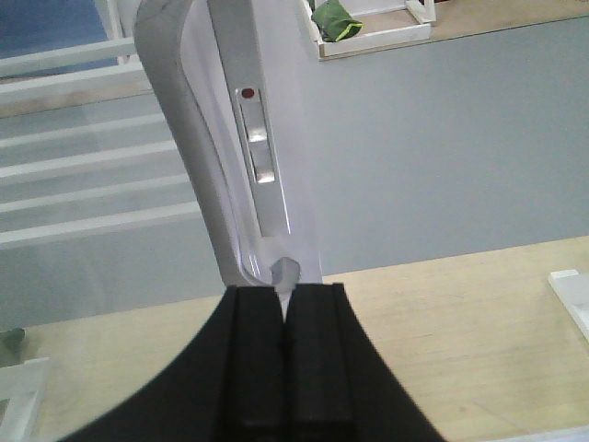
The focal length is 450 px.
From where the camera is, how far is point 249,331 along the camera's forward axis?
0.092 m

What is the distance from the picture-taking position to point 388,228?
1.473m

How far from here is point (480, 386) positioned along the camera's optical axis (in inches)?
41.09

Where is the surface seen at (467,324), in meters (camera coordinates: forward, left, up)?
(1.163, -0.457, -0.312)

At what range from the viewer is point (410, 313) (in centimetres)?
120.9

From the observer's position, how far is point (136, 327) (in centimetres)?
132.3

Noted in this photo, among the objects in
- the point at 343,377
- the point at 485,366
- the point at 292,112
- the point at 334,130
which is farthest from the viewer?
the point at 334,130

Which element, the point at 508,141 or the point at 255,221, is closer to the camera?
the point at 255,221

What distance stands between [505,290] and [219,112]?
45.10 inches

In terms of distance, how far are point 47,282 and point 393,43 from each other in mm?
2043

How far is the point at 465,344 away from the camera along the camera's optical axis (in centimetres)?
112.2

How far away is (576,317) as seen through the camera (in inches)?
43.74

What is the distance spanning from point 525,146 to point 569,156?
14.3 cm

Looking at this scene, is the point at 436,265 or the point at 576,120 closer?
the point at 436,265

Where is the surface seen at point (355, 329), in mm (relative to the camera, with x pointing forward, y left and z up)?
(92, -14, -26)

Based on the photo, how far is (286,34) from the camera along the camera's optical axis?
0.293m

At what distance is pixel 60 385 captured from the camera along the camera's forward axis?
976mm

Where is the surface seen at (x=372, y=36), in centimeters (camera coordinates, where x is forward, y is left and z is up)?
(248.4, -46.5, 89.6)

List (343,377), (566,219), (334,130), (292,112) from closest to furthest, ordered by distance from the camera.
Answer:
(343,377) < (292,112) < (566,219) < (334,130)

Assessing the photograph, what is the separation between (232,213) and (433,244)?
3.814 ft

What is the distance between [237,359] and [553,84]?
2288mm

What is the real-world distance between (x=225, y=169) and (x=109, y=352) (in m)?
1.129

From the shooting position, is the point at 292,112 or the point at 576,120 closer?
the point at 292,112
